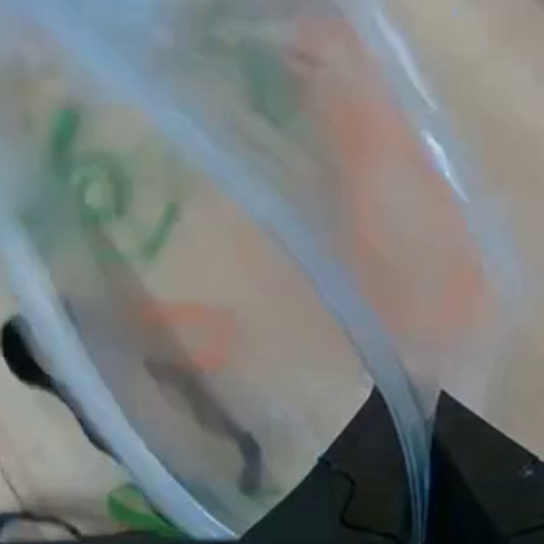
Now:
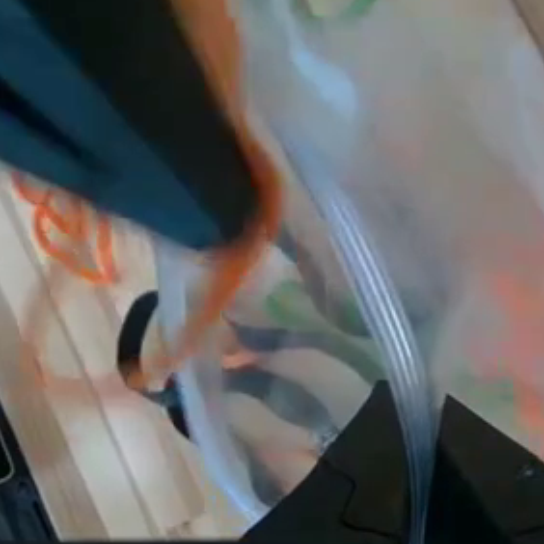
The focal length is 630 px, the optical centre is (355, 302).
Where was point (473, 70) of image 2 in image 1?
[252, 284]
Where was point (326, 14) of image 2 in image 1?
[128, 249]
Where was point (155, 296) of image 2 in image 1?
[1, 518]
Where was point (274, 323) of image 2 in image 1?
[118, 526]
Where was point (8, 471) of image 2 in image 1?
out of view
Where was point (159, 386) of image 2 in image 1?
out of view
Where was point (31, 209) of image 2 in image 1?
out of view
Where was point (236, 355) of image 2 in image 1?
out of view
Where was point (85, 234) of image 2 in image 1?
out of view
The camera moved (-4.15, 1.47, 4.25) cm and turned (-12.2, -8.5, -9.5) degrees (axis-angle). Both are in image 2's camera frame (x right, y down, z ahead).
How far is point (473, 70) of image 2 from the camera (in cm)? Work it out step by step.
In image 1: (252, 284)
Lens distortion: small
With the camera's turn undone = (252, 284) rotated by (12.2, 8.5, 9.5) degrees = (360, 139)
Shift in x = 360 - 473 = -113 px
Pixels from centre = 360 - 355 = 5 px
Depth = (focal length * move right - pixels from centre * move ahead) / shift = (630 * (-4.15) - 5 * 4.25) / (-113) = (-2614.5 - 21.25) / (-113) = -2635.75 / (-113) = 23.3 cm
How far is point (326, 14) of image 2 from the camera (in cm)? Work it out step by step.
In image 1: (128, 249)
Lens distortion: small
With the camera's turn undone = (128, 249) rotated by (12.2, 8.5, 9.5) degrees = (244, 85)
Shift in x = 244 - 326 = -82 px
Pixels from centre = 244 - 355 = -111 px
Depth = (focal length * move right - pixels from centre * move ahead) / shift = (630 * (-4.15) - (-111) * 4.25) / (-82) = (-2614.5 - (-471.75)) / (-82) = -2142.75 / (-82) = 26.1 cm
